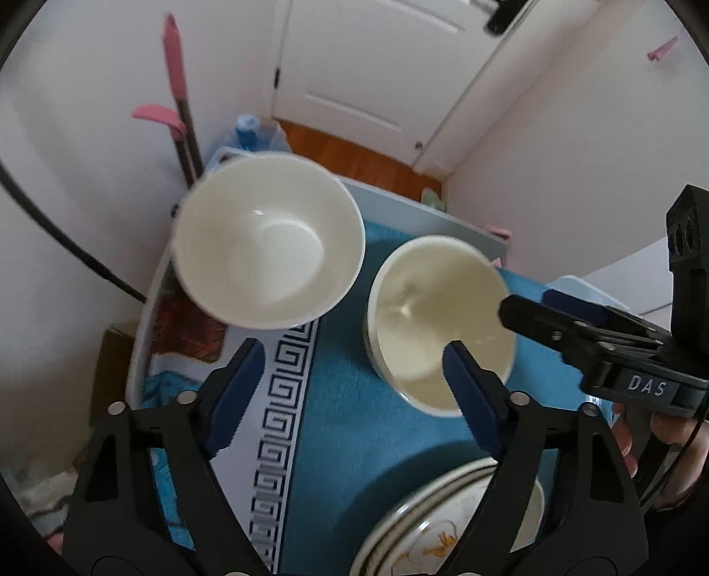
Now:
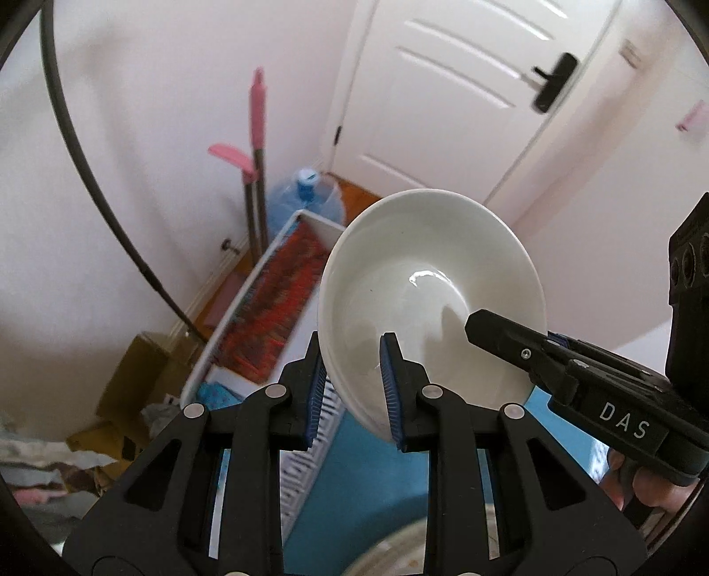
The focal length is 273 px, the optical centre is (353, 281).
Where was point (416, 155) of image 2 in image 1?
[361, 86]
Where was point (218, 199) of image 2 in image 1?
[157, 165]
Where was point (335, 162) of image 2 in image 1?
[277, 105]
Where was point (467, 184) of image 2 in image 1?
[418, 110]
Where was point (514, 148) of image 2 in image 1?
[466, 71]
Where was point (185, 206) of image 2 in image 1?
[124, 182]
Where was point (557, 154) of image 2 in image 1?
[513, 77]
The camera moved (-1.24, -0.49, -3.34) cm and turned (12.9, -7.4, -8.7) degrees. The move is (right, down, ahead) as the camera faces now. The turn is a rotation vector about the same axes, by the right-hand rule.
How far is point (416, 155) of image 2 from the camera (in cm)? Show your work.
Same point in image 1: (361, 86)
Lens distortion: too large to triangulate
Depth ≈ 109.8 cm
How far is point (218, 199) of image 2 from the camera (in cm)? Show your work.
Same point in image 1: (157, 165)
Lens distortion: too large to triangulate
Depth ≈ 70.4 cm
